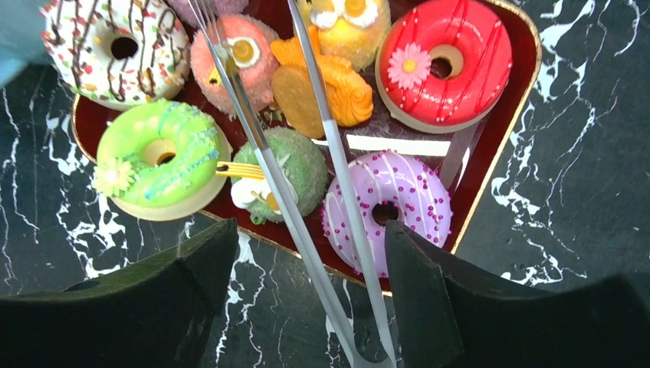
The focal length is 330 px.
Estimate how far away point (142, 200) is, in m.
0.17
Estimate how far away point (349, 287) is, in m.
0.21
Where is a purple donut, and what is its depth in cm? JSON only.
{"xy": [393, 179], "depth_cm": 16.6}
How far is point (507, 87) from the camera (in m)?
0.18
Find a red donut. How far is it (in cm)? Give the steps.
Location: (450, 32)
Edges: (375, 66), (510, 66)
Size in the image = 510 - 375 = 135 px
Physical size ~ 6.5 cm
Distance from the camera = focal length * physical size / size in the image = 330 * 6.5 / 135 = 15.9 cm
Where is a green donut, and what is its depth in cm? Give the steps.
Location: (163, 129)
Edges: (150, 219), (174, 101)
Size in the image = sqrt((174 - 150)**2 + (219 - 101)**2) = 120 px
Physical size ~ 6.4 cm
Distance from the camera = focal length * physical size / size in the image = 330 * 6.4 / 120 = 17.6 cm
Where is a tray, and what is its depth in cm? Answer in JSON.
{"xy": [380, 134], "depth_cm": 19.7}
